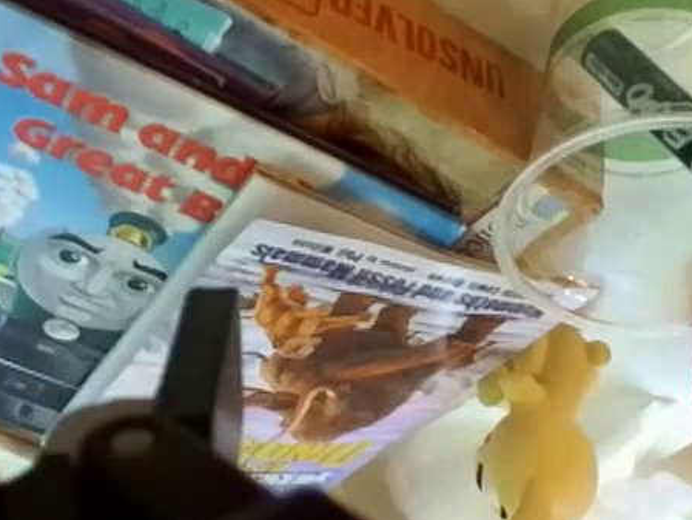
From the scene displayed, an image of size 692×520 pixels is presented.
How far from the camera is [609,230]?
1.571 ft

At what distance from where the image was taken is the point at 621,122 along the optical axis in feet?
1.134

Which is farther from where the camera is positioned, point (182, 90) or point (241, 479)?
point (182, 90)

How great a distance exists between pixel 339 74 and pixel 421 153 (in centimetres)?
4.4

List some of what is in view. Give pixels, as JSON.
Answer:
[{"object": "clear plastic cup", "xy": [669, 324]}]

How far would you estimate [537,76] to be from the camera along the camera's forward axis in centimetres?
40.5

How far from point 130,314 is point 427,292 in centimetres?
11.9

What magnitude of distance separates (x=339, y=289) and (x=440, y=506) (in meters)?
0.228

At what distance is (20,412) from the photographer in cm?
51.4

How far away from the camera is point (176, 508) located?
0.348 ft

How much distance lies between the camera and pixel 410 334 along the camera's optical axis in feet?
1.455

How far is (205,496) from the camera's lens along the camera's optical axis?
0.353 feet

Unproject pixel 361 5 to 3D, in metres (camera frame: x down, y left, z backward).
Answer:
(-0.083, -0.005, -0.362)

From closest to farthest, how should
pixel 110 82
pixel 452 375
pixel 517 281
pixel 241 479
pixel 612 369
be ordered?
pixel 241 479
pixel 110 82
pixel 517 281
pixel 452 375
pixel 612 369

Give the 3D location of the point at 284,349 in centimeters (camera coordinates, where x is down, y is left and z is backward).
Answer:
(3.5, 2.4, -44.8)

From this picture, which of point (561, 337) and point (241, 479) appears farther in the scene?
point (561, 337)

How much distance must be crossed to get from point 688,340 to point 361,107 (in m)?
0.250

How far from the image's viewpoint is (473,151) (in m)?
0.378
